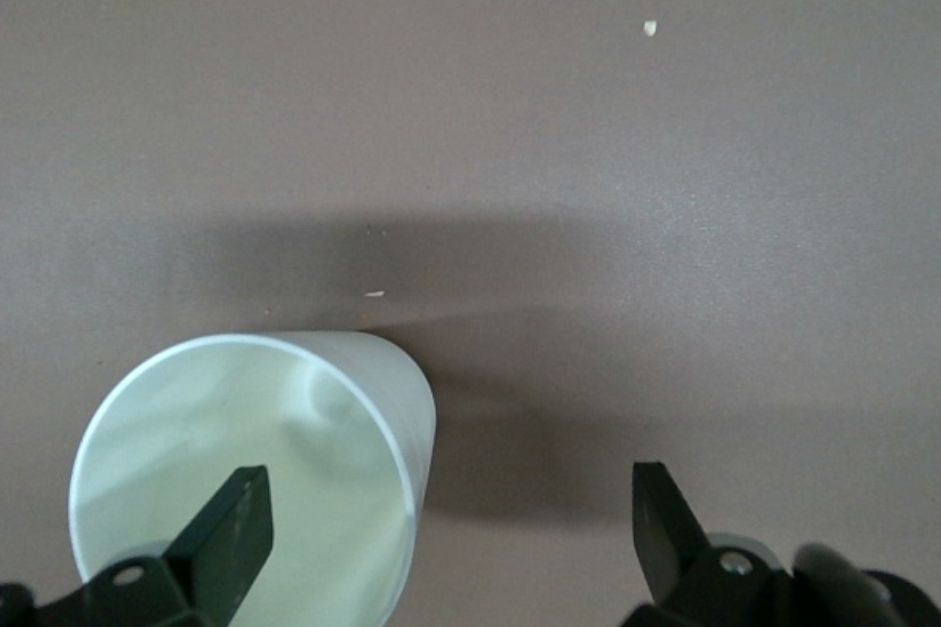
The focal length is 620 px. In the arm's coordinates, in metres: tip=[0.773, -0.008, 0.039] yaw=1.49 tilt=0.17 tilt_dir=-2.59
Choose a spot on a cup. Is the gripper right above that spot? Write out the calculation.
Cup: at (282, 436)
Spot straight below the gripper: (451, 472)
Offset right in the image ≈ -0.065 m
Offset up in the image ≈ -0.002 m
Image right, in the arm's axes = (cos(yaw), sin(yaw)) = (cos(1.49), sin(1.49)) = (0.081, 0.997)
Image up, in the arm's axes = (-sin(yaw), cos(yaw)) = (-0.997, 0.081)
Move = offset right * image right + offset up * image up = -0.065 * (0.081, 0.997) + (-0.002) * (-0.997, 0.081) = (-0.003, -0.065) m
New position = tip + move = (0.773, -0.008) + (-0.003, -0.065) = (0.770, -0.073) m
Distance to move = sqrt((-0.003)^2 + (-0.065)^2) = 0.065 m
Lined up (within 0.02 m)? 0.065 >= 0.02, so no
